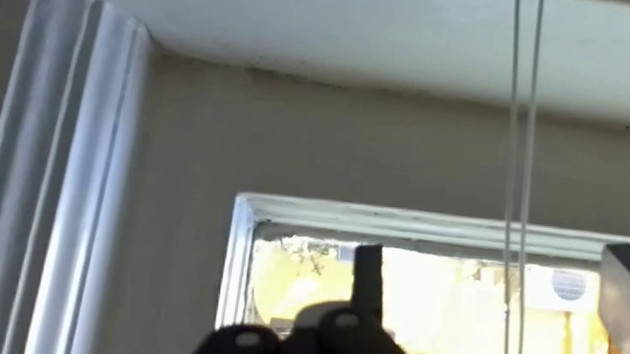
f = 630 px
Operator: Would you say the spot at [355, 102] is behind the windowsill at [309, 10], depth-wise, from the camera's view? Yes or no?
Robot: Yes
Operator: Camera-to-spot at [135, 294] range?
Robot: ~226mm
Operator: closer one? the spot at [441, 210] / the spot at [278, 350]
Robot: The spot at [278, 350]
